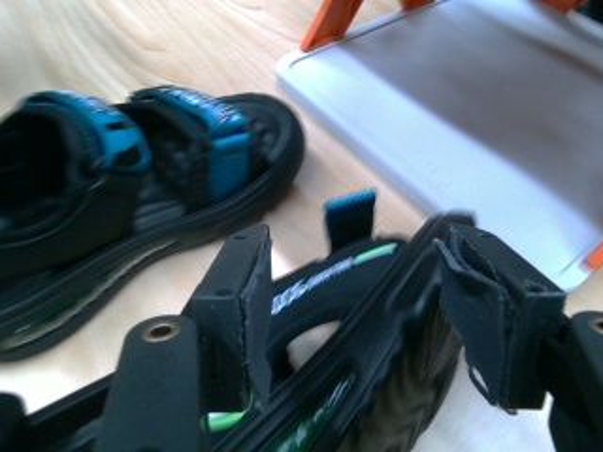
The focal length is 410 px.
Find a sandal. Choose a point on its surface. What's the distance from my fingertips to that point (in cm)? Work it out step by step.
Where the fingertips would meet: pixel (355, 249), depth ~ 11.2 cm
Sandal: pixel (59, 240), depth ~ 15.3 cm
Ahead = object depth - fingertip depth = 15.3 - 11.2 = 4.1 cm
Right of the fingertips ~ -10.8 cm
Down from the fingertips ~ -0.1 cm
Straight-line distance = sqrt(ahead**2 + right**2 + down**2) = sqrt(4.1**2 + (-10.8)**2 + (-0.1)**2) = 11.6 cm
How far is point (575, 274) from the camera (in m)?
0.201
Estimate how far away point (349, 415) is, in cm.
10.1
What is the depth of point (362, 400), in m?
0.102
